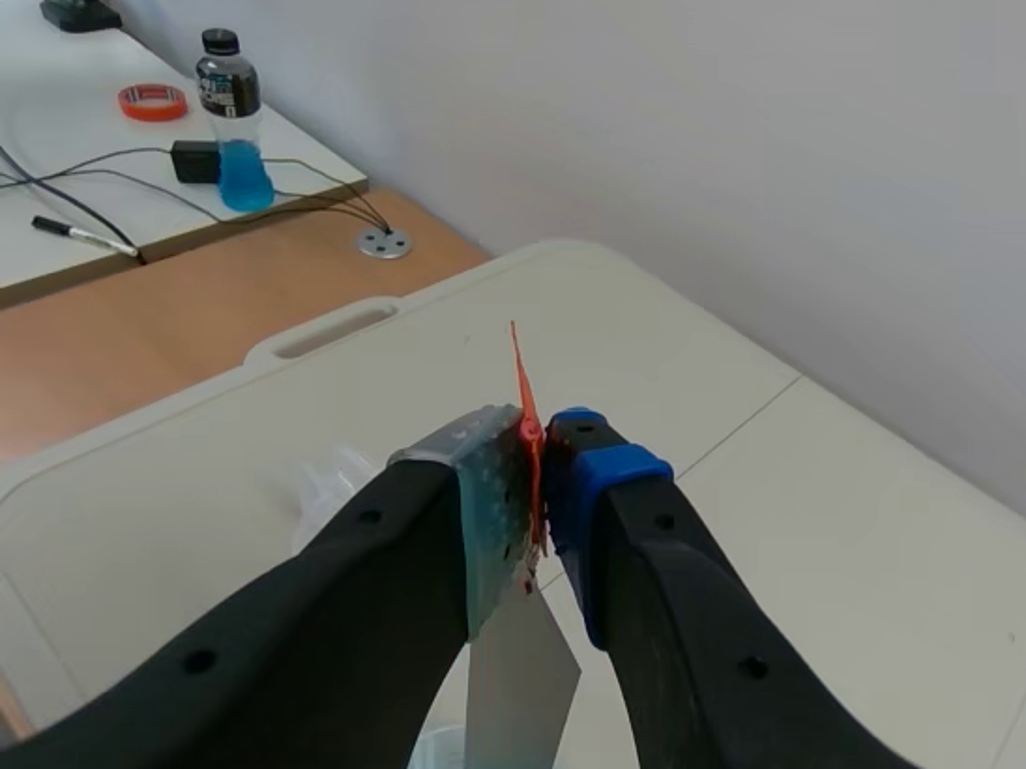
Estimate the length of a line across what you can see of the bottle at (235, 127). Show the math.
Actual size: about 22.6 cm
Edge pixels: (219, 29), (249, 210)
Size in pixels = sqrt((249 - 219)^2 + (210 - 29)^2) = 183 px
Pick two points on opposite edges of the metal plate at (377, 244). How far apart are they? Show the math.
Actual size: about 7.1 cm
Edge pixels: (356, 239), (408, 247)
Size in pixels = sqrt((408 - 356)^2 + (247 - 239)^2) = 53 px
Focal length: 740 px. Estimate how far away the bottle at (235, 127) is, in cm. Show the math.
Depth = focal length * actual size / size in pixels = 740 * 22.6 / 183 = 91.4 cm
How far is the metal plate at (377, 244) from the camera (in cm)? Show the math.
Depth = focal length * actual size / size in pixels = 740 * 7.1 / 53 = 99.1 cm
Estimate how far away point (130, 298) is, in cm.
85.3
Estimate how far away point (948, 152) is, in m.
0.585
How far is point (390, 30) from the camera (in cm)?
95.0
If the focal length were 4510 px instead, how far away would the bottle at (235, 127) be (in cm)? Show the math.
Depth = focal length * actual size / size in pixels = 4510 * 22.6 / 183 = 557.0 cm
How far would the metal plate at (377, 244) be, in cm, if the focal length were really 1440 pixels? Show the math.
Depth = focal length * actual size / size in pixels = 1440 * 7.1 / 53 = 192.9 cm
